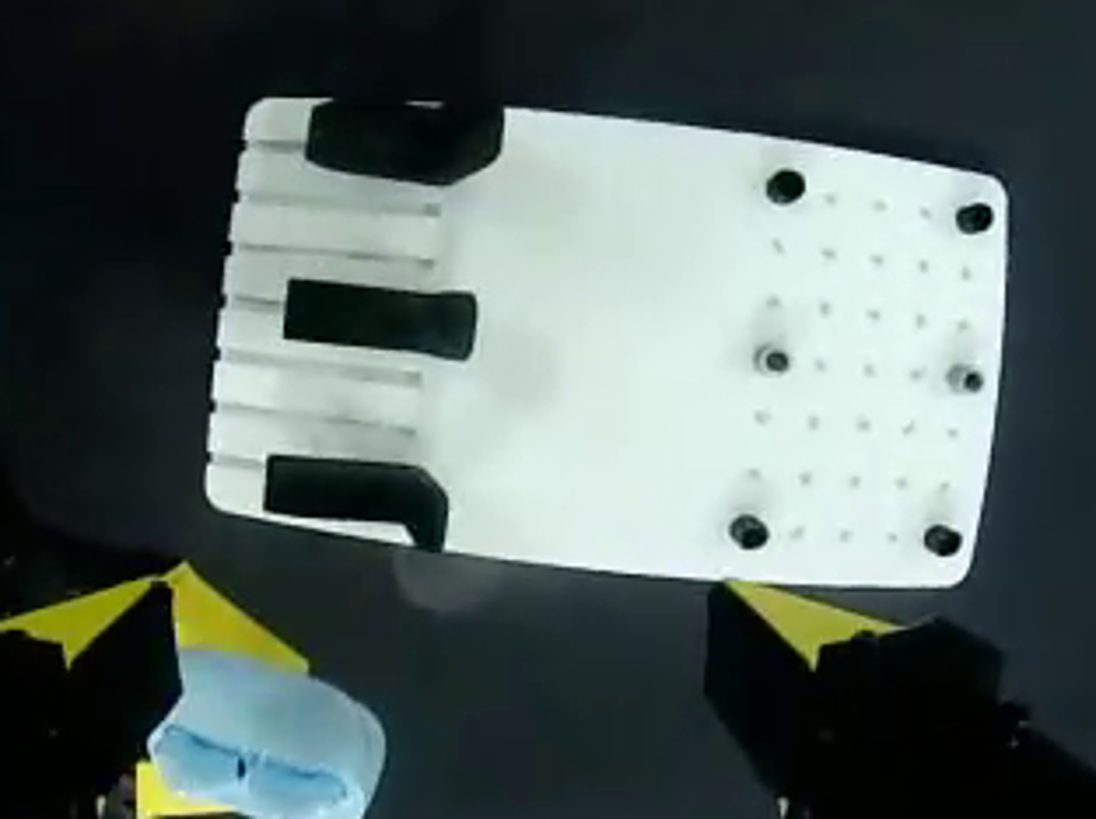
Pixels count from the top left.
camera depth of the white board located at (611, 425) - 24.8 centimetres
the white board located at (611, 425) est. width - 15.5 centimetres
